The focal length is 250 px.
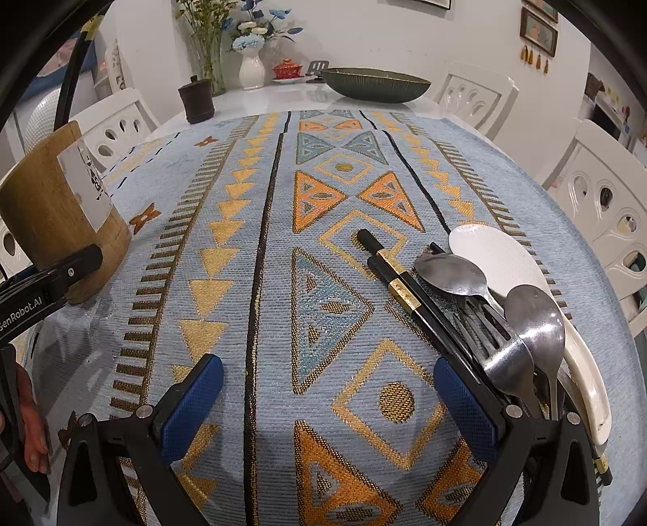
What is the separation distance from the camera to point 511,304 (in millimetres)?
106

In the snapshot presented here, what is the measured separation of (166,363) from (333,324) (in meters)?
0.09

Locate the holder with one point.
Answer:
[48,203]

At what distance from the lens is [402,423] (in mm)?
97

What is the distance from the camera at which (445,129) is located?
0.34 meters

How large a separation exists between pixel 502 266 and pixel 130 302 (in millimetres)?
253

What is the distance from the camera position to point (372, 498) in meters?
0.08

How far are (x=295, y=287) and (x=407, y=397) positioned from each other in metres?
0.08

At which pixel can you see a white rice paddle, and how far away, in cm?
[497,258], 14.0 cm

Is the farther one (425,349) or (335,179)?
(335,179)

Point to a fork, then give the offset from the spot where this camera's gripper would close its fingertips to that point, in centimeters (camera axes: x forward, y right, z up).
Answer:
[505,355], offset (-3.5, 8.6, 0.3)

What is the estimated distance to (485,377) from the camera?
0.314 feet

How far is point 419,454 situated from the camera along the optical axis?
0.09m

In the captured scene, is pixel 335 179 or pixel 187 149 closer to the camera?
pixel 335 179

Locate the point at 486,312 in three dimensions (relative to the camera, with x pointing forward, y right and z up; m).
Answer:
(0.112, 0.086, -0.014)

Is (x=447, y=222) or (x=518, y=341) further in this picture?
(x=447, y=222)

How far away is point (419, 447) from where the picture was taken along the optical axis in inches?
3.51

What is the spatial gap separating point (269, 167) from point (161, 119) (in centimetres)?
83.0

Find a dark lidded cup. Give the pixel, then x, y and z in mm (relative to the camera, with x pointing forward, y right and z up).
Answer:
[197,98], at (373, -278, 411)

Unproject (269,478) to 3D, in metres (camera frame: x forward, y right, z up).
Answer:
(0.082, -0.023, -0.082)

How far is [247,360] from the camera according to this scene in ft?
0.38

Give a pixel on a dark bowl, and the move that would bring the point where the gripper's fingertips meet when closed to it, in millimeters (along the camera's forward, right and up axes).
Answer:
(375, 83), offset (246, 103, 453)
